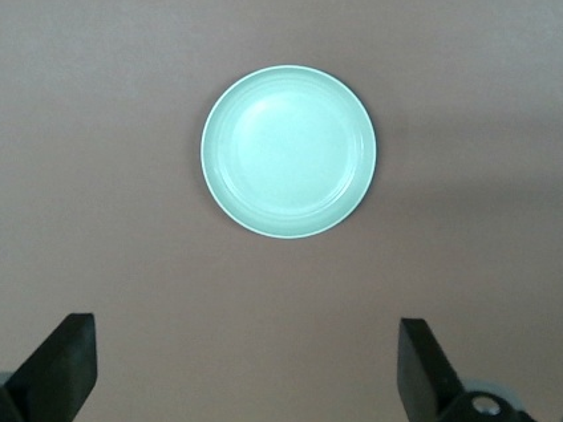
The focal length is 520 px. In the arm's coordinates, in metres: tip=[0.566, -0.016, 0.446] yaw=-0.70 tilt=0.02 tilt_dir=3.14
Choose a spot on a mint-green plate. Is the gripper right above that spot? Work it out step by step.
Mint-green plate: pixel (290, 143)
Where the gripper would land: (277, 164)
Error right in the image: about 0.016 m
Error up in the image: about 0.024 m
Image right, in the arm's axes = (cos(yaw), sin(yaw)) = (cos(-0.70), sin(-0.70)) = (0.765, -0.644)
Image up, in the arm's axes = (-sin(yaw), cos(yaw)) = (0.644, 0.765)
Move = error right * image right + error up * image up = 0.016 * (0.765, -0.644) + 0.024 * (0.644, 0.765) = (0.028, 0.008) m
New position = tip + move = (0.566, -0.016) + (0.028, 0.008) = (0.594, -0.008) m
Distance to move = sqrt(0.028^2 + 0.008^2) = 0.029 m
Lined up (within 0.02 m)? 0.029 >= 0.02, so no
